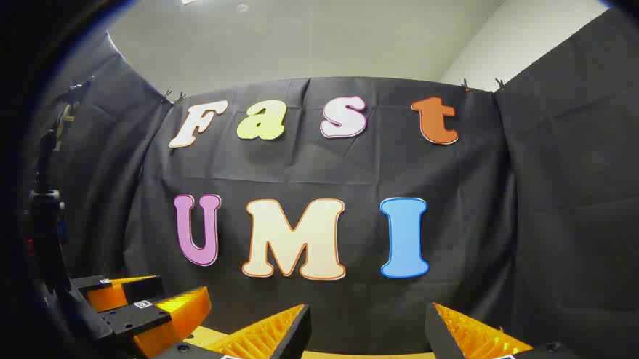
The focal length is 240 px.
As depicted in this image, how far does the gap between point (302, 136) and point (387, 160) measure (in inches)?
13.82

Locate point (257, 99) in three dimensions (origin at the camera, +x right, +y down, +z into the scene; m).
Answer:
(-0.315, -0.440, 1.043)

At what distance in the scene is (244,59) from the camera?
6.639 feet

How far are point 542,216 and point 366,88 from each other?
37.20 inches

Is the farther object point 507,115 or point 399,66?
point 399,66

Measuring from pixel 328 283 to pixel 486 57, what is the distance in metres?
1.82

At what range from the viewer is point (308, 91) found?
3.368ft

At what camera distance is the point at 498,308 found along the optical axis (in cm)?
51.1

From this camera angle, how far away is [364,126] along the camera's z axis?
90.3cm

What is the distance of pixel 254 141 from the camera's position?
0.93 meters

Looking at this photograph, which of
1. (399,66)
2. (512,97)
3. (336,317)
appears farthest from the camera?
(399,66)

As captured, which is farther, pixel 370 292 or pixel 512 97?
pixel 512 97

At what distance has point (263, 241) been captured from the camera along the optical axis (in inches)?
29.93

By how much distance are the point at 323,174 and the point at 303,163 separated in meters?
0.09

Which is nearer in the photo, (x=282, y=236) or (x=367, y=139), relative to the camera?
(x=282, y=236)

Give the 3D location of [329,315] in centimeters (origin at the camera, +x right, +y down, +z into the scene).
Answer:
(1.1, 49.8, 63.9)

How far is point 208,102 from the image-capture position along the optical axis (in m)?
1.10

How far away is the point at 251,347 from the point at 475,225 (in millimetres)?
801

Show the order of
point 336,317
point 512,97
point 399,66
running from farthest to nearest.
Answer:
point 399,66
point 512,97
point 336,317

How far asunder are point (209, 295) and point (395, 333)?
0.71 meters

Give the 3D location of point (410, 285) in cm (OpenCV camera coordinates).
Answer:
(27.9, 38.4, 62.3)

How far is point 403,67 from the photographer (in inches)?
79.72

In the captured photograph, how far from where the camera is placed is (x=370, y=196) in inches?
30.38
